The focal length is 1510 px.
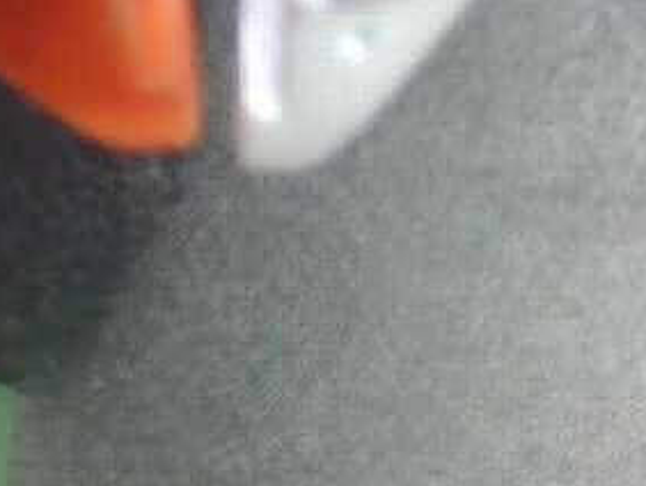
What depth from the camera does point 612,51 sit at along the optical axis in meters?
0.132

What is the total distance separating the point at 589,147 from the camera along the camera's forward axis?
13.0cm

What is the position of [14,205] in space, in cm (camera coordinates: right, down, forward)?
(-2.6, -0.3, 12.6)

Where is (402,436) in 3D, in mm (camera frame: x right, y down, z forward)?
(7, 16, 125)

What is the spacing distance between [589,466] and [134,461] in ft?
0.125

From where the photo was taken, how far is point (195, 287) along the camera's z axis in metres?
0.126

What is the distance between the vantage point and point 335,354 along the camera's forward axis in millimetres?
126

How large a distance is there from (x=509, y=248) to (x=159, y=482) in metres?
0.036

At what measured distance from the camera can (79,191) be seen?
127 mm

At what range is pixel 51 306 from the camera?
0.125 m

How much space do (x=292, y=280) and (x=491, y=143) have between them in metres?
0.021

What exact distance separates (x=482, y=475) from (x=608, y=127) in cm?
3.2

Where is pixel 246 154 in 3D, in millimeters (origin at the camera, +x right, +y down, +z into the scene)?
(-7, -7, 129)

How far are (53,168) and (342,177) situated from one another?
2.4 cm

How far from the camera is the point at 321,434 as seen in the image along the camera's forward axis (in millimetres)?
125

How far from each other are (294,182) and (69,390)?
26 millimetres

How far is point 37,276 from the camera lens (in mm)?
125

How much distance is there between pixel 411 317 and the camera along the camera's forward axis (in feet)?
0.417
